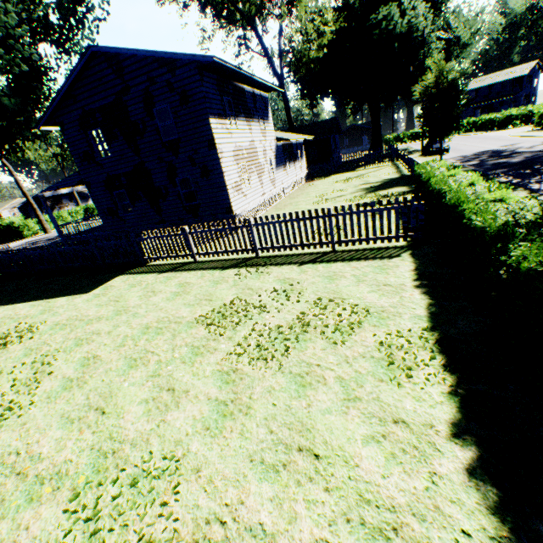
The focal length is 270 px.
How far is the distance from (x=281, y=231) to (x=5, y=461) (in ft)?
29.8

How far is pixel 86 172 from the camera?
17391 mm

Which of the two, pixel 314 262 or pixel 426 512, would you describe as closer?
pixel 426 512

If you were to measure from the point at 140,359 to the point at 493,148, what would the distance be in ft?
111

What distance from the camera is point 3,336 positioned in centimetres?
891

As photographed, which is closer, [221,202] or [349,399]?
[349,399]

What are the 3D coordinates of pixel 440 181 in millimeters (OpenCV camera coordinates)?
(5679, -3032, 9109)

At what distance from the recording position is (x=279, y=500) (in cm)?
321

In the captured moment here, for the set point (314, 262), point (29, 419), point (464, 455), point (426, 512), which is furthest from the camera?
point (314, 262)

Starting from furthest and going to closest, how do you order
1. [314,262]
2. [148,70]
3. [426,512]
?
[148,70], [314,262], [426,512]

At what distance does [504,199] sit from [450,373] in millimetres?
4497

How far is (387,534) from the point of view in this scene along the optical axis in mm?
2746

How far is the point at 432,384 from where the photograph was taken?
4.17 m

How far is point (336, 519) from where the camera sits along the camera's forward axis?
9.64 ft

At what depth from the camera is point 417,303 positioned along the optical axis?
20.2ft

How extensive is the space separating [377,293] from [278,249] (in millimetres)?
4981

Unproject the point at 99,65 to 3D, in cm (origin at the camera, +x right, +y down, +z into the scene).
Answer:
(-891, -1067, 1409)

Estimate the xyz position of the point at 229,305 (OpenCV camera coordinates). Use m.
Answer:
(-1.22, 1.00, 7.88)

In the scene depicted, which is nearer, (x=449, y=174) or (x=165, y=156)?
(x=449, y=174)

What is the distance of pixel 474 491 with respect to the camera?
292 centimetres

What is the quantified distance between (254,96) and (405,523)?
21883 millimetres

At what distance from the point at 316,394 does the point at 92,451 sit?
146 inches

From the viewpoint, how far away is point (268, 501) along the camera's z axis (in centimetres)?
323
